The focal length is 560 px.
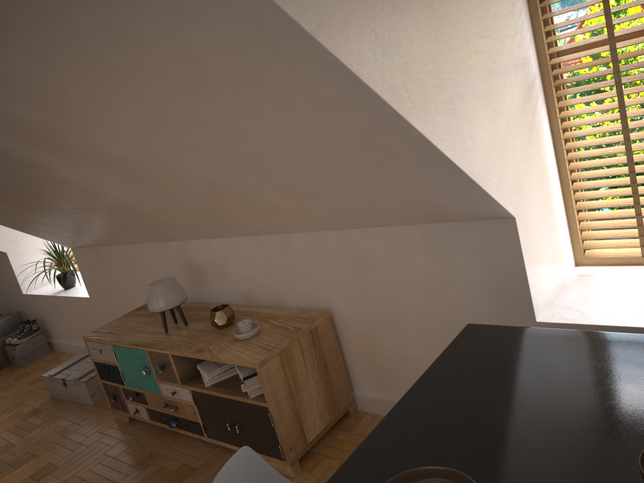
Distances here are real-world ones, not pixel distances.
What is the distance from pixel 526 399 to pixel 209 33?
121 centimetres

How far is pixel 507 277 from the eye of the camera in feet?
7.70

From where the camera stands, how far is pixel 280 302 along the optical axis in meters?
3.31

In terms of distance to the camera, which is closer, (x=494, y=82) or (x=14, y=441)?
(x=494, y=82)

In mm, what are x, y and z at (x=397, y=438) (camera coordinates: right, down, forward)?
(182, 529, 1340)

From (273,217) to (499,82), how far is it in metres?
1.26

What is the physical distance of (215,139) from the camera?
6.76ft

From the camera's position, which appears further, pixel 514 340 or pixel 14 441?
pixel 14 441

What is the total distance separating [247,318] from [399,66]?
2.02 metres

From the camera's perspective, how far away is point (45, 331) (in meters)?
5.80

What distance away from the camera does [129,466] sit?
326 centimetres

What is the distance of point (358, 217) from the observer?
260 centimetres

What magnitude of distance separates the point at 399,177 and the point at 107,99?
1067mm

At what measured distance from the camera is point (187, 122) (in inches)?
77.3

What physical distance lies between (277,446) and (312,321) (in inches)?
25.1

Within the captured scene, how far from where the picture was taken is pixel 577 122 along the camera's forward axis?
2518mm

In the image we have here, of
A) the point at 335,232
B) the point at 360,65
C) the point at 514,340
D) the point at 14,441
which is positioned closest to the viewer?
the point at 360,65

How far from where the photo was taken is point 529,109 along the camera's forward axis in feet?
8.01

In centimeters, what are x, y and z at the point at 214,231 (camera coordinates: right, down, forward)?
(-64, 8, 333)

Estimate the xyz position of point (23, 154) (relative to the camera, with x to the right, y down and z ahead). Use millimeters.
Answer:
(-1410, -300, 2633)

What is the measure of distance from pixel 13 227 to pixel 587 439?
14.5 ft

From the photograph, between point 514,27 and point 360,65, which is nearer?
point 360,65

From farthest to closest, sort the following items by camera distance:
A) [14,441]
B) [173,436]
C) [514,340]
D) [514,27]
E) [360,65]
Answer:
1. [14,441]
2. [173,436]
3. [514,27]
4. [514,340]
5. [360,65]
